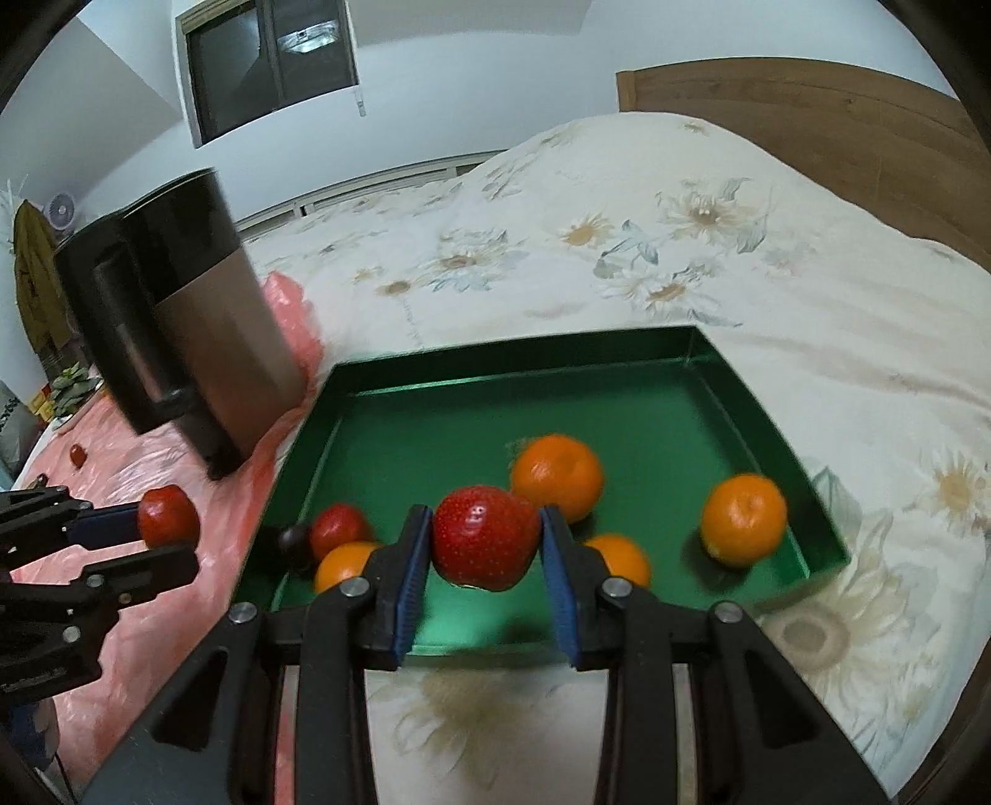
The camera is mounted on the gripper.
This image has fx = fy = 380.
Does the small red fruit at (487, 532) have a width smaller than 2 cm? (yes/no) No
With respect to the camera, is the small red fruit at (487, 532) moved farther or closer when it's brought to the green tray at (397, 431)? farther
